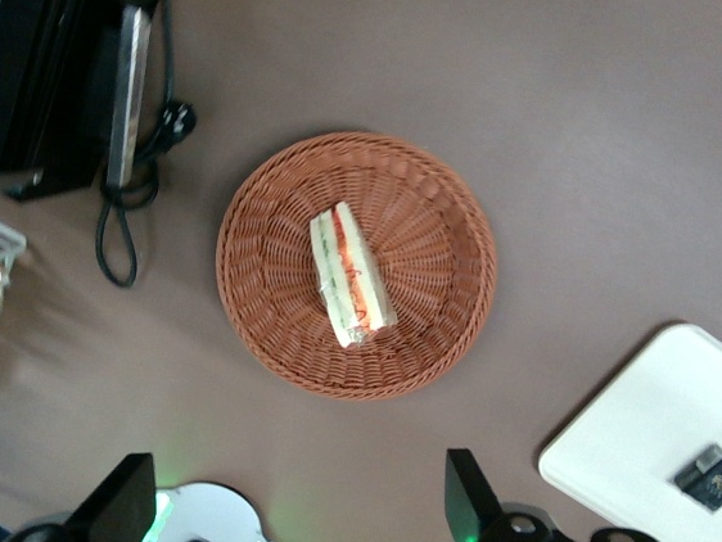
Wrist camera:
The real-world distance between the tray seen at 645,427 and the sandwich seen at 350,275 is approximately 432 millimeters.
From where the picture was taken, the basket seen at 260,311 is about 574 millimeters away.
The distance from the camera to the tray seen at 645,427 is 610 millimeters.
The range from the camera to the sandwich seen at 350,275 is 488 millimeters.
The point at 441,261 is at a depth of 556 millimeters.
